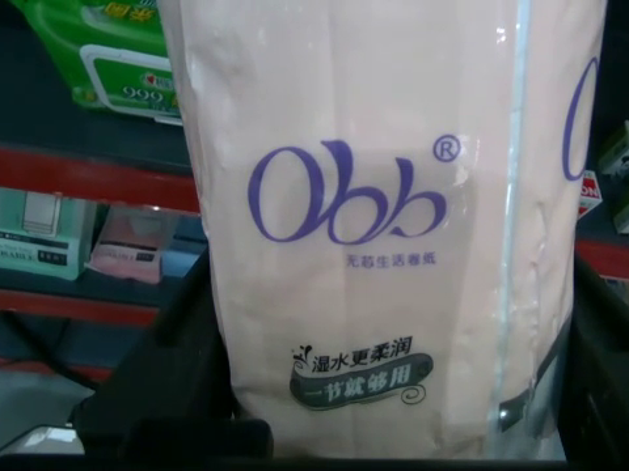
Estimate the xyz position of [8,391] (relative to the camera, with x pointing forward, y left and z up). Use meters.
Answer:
(1.060, 0.712, -0.367)

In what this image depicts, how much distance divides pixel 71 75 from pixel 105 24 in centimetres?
7.0

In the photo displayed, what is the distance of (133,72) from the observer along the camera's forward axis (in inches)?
13.79

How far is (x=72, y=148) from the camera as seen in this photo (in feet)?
1.283

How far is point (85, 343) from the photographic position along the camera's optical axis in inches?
41.40

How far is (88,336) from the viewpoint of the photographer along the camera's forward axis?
1057 mm

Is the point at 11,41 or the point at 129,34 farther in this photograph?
the point at 11,41

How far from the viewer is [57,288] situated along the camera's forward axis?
74.1cm

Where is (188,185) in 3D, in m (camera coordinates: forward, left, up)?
(0.391, 0.111, 0.045)

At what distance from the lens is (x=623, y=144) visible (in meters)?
0.427

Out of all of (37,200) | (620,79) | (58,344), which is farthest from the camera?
(58,344)

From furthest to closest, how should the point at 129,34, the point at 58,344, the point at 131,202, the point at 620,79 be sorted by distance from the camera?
the point at 58,344 → the point at 620,79 → the point at 131,202 → the point at 129,34

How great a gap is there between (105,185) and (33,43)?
0.182 metres

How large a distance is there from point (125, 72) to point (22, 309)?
58.8cm

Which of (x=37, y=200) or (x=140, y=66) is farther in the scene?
(x=37, y=200)

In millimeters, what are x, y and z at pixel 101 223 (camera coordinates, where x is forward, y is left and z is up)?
(774, 367, 21)

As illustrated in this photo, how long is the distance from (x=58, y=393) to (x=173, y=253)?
1.914 ft

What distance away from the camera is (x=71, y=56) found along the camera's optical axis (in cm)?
35.0

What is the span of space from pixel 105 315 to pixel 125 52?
54.6cm

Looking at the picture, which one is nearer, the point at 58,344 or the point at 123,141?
the point at 123,141

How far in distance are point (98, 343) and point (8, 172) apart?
764 millimetres

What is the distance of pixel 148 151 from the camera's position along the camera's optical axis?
0.396 m

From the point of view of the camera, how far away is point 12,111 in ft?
1.328
